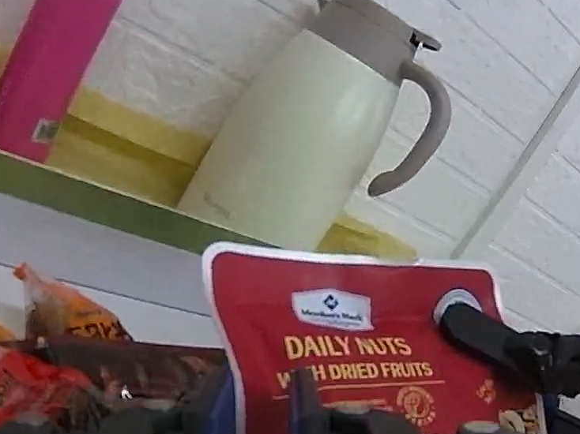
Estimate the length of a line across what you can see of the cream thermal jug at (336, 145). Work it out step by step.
Actual size ≈ 15.1 cm
Edge pixels: (251, 83), (394, 188)
Size in the image = √((394 − 251)² + (188 − 83)²) = 177 px
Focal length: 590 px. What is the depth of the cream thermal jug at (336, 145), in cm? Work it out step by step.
Depth = focal length × actual size ÷ size in the image = 590 × 15.1 ÷ 177 = 50.3 cm
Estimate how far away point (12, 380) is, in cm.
18.3
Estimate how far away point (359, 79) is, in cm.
46.9
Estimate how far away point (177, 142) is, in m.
0.556
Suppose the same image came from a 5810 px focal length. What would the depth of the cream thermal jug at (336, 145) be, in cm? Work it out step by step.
Depth = focal length × actual size ÷ size in the image = 5810 × 15.1 ÷ 177 = 495.7 cm
